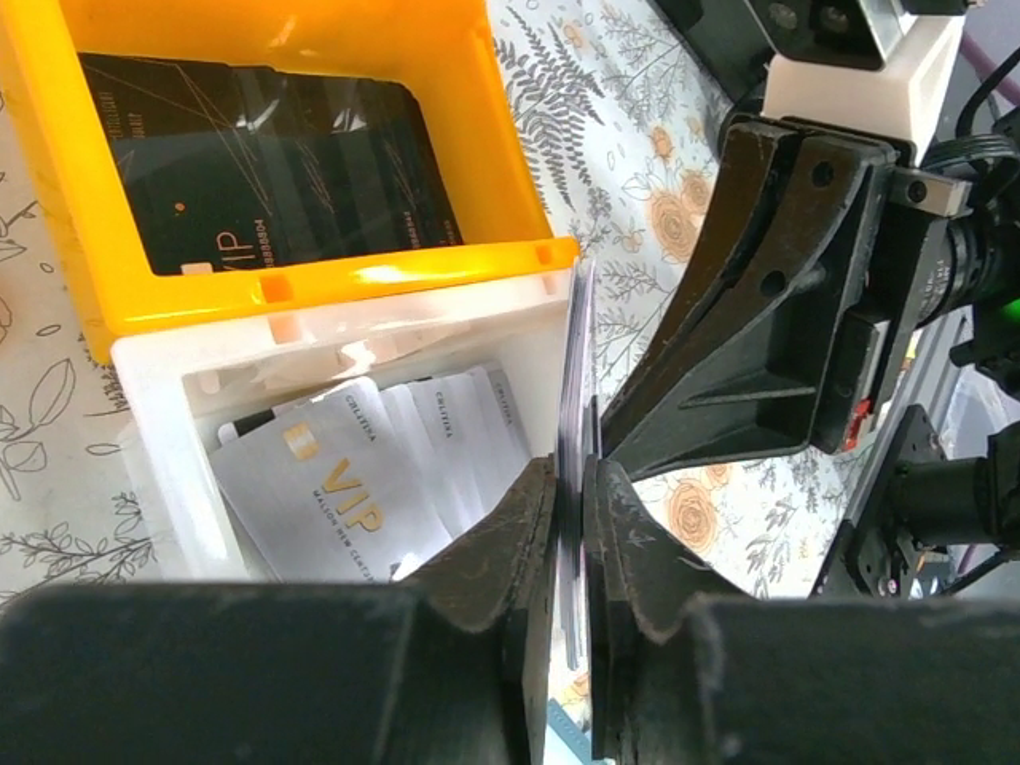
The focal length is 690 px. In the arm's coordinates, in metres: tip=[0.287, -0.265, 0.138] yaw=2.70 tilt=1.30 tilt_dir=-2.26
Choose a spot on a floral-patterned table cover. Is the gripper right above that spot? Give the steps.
Floral-patterned table cover: at (19, 494)
Spot straight below the gripper: (351, 528)
Offset right in the image ≈ -0.089 m
Offset up in the image ≈ 0.002 m
Image right, in the arm's axes = (cos(yaw), sin(yaw)) = (cos(2.70), sin(2.70)) = (-0.904, 0.427)
Image up, in the arm's axes = (-sin(yaw), cos(yaw)) = (-0.427, -0.904)
Move = offset right × image right + offset up × image up = -0.089 × (-0.904, 0.427) + 0.002 × (-0.427, -0.904) = (0.080, -0.040) m
Goal = tip + move = (0.287, -0.265) + (0.080, -0.040) = (0.367, -0.305) m
Distance to move = √(0.080² + (-0.040)²) = 0.089 m
Lined up (within 0.02 m)? 0.089 ≥ 0.02, so no
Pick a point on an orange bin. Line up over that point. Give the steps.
Orange bin: at (413, 43)
Spot straight below the gripper: (351, 528)
Offset right in the image ≈ -0.007 m (measured in the arm's xy plane; from this camera angle, the point appears right of the landing spot)
Offset up in the image ≈ 0.186 m
Image right, in the arm's axes = (cos(yaw), sin(yaw)) = (cos(2.70), sin(2.70)) = (-0.904, 0.427)
Image up, in the arm's axes = (-sin(yaw), cos(yaw)) = (-0.427, -0.904)
Move = offset right × image right + offset up × image up = -0.007 × (-0.904, 0.427) + 0.186 × (-0.427, -0.904) = (-0.073, -0.171) m
Goal = tip + move = (0.287, -0.265) + (-0.073, -0.171) = (0.214, -0.436) m
Distance to move = √((-0.073)² + (-0.171)²) = 0.186 m
Lined up already (within 0.02 m)? 0.186 ≥ 0.02, so no
